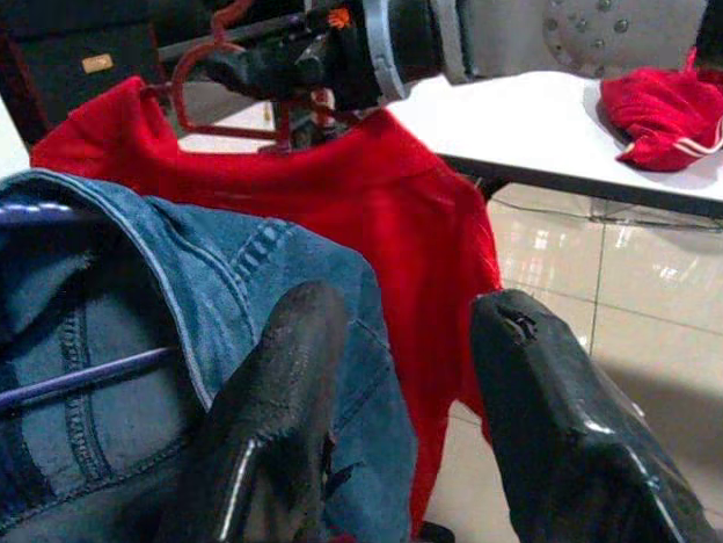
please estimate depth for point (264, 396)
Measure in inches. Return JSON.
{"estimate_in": 2.5}
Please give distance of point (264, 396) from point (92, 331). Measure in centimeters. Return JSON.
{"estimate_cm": 13.0}
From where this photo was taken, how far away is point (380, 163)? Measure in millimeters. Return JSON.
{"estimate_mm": 329}
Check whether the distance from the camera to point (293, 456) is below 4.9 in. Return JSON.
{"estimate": true}
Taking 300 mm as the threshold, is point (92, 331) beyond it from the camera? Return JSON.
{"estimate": false}
